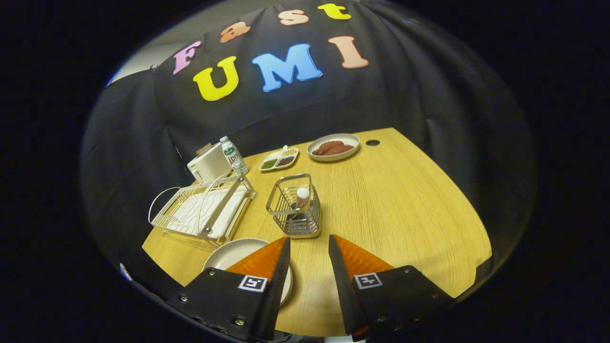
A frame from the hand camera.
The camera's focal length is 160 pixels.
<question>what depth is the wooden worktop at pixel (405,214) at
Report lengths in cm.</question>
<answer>Approx. 25.2 cm</answer>
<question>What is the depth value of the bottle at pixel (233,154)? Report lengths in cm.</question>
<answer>Approx. 57.1 cm</answer>
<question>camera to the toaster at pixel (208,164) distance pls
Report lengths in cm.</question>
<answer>Approx. 54.5 cm</answer>
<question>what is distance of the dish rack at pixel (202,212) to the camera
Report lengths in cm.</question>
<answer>Approx. 42.6 cm</answer>
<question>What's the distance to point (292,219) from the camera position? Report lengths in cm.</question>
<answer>Approx. 28.1 cm</answer>
